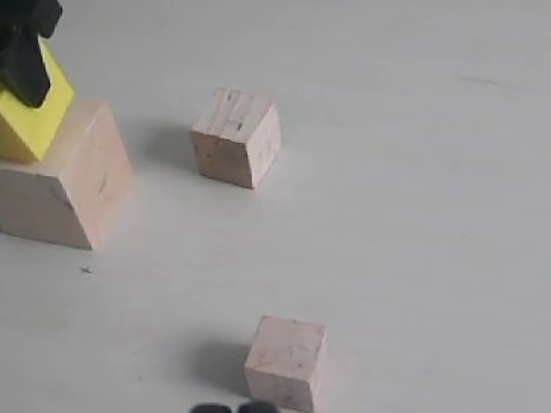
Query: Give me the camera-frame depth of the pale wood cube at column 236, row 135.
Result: Roughly 0.537 m.
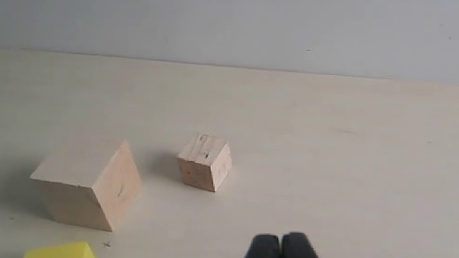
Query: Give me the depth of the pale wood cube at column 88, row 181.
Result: Roughly 0.498 m.
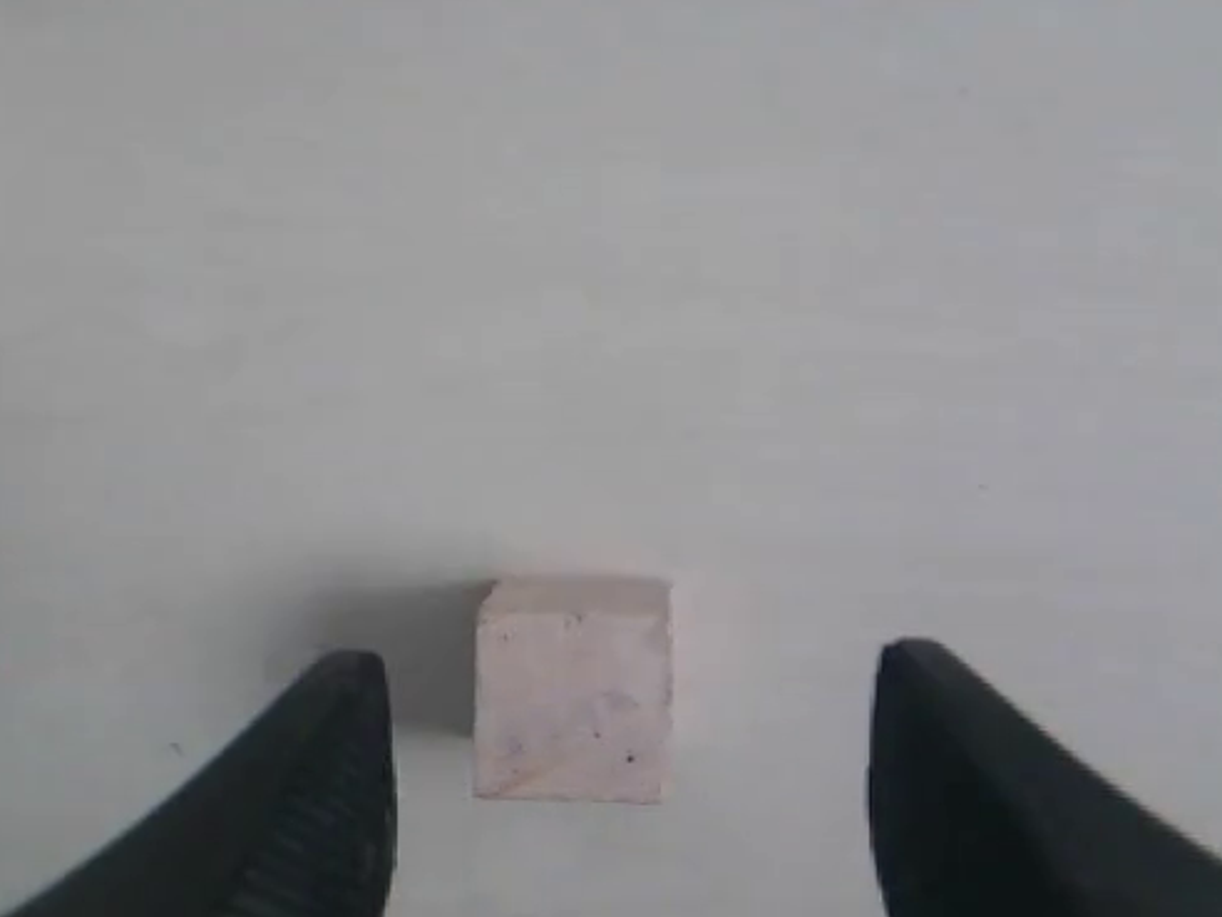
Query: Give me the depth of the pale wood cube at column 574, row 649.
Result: Roughly 0.245 m.
